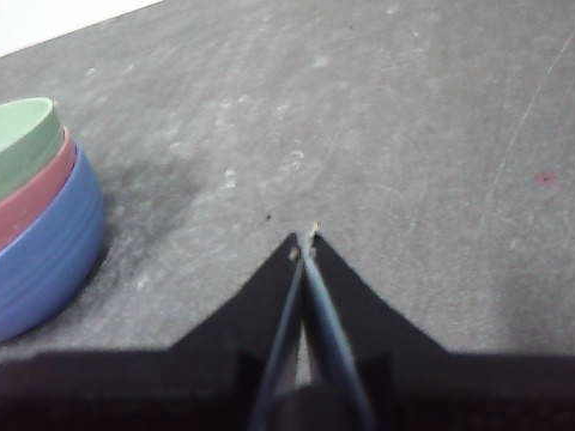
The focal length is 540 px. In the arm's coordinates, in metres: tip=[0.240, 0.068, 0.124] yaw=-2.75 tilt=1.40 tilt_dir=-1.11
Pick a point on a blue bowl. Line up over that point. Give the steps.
Blue bowl: pixel (26, 281)
Spot straight below the gripper: below the picture
Offset right in the picture ≈ -0.182 m
Offset up in the picture ≈ 0.107 m
Picture right, in the arm's axes = (cos(yaw), sin(yaw)) = (cos(-2.75), sin(-2.75)) = (-0.924, -0.382)
Picture up, in the arm's axes = (-sin(yaw), cos(yaw)) = (0.382, -0.924)
Move = offset right × picture right + offset up × picture up = -0.182 × (-0.924, -0.382) + 0.107 × (0.382, -0.924) = (0.209, -0.029) m
New position = tip + move = (0.240, 0.068) + (0.209, -0.029) = (0.449, 0.039) m
Length of the move = √(0.209² + (-0.029)²) = 0.211 m
Already lined up (within 0.02 m)? 0.211 ≥ 0.02, so no
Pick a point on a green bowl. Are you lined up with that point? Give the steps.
Green bowl: pixel (2, 156)
Spot straight below the gripper: below the picture
Offset right in the picture ≈ -0.163 m
Offset up in the picture ≈ 0.129 m
Picture right, in the arm's axes = (cos(yaw), sin(yaw)) = (cos(-2.75), sin(-2.75)) = (-0.924, -0.382)
Picture up, in the arm's axes = (-sin(yaw), cos(yaw)) = (0.382, -0.924)
Move = offset right × picture right + offset up × picture up = -0.163 × (-0.924, -0.382) + 0.129 × (0.382, -0.924) = (0.200, -0.057) m
New position = tip + move = (0.240, 0.068) + (0.200, -0.057) = (0.440, 0.011) m
Length of the move = √(0.200² + (-0.057)²) = 0.208 m
Lined up (within 0.02 m)? 0.208 ≥ 0.02, so no
